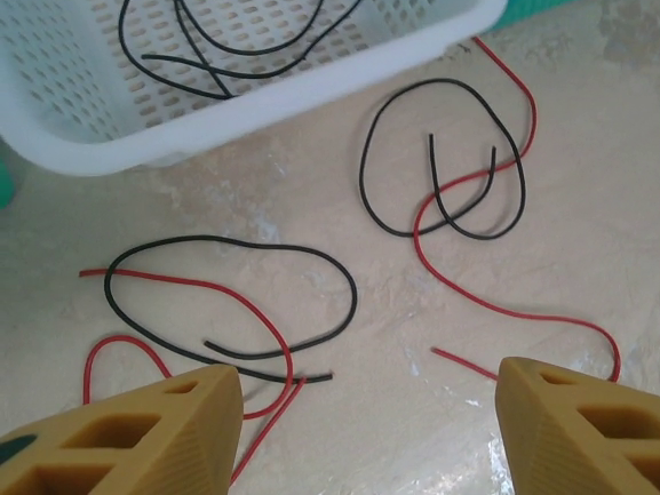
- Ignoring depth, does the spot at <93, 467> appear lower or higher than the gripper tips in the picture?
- Lower.
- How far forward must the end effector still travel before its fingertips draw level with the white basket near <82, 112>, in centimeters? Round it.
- Approx. 17cm.
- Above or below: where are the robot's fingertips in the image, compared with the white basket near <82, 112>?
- Below.
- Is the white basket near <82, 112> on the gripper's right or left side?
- Left.
